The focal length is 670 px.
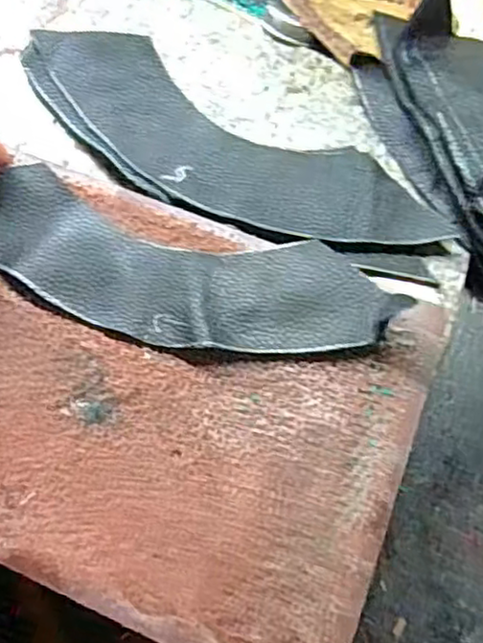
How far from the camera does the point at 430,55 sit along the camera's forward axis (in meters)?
0.381

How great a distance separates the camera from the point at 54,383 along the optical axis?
306 mm

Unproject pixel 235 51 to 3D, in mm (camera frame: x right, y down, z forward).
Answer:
(-4, -161, 394)

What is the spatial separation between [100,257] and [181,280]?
0.042 meters

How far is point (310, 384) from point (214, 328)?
50mm

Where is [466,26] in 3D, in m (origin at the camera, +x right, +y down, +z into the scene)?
(0.134, -0.177, 0.408)

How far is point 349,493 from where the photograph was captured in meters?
0.297

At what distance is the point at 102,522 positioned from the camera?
290 mm

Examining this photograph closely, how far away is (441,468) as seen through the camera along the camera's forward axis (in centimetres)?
34.1

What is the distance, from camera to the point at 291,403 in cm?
30.8

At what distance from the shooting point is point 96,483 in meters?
0.294

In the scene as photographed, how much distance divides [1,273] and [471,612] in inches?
10.53

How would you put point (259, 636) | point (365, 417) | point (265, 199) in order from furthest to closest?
1. point (265, 199)
2. point (365, 417)
3. point (259, 636)

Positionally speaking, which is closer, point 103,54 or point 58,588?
point 58,588

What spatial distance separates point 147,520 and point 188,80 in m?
0.241

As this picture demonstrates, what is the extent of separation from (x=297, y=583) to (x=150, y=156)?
220 mm

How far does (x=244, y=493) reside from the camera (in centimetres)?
29.5

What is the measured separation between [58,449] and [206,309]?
0.299ft

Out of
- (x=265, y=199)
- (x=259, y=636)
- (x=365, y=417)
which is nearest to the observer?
(x=259, y=636)

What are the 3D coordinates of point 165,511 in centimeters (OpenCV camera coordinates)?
(-3.3, 8.1, 29.2)

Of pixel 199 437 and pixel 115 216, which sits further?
pixel 115 216

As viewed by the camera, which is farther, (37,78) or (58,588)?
(37,78)

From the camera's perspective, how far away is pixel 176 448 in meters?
0.300
